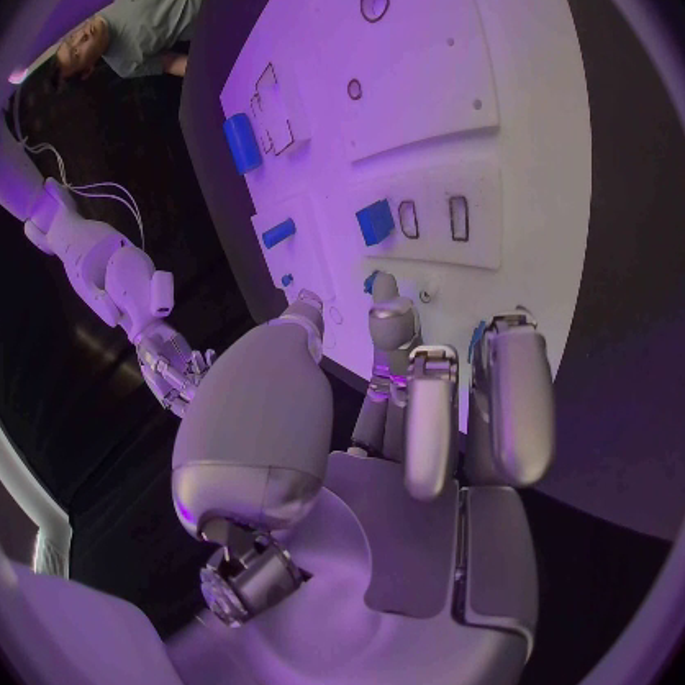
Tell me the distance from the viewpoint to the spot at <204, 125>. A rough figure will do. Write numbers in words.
two hundred ninety-four millimetres
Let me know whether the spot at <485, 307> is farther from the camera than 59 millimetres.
yes
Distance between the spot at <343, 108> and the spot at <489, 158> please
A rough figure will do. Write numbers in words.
one hundred seven millimetres
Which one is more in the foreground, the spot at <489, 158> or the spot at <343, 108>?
the spot at <489, 158>
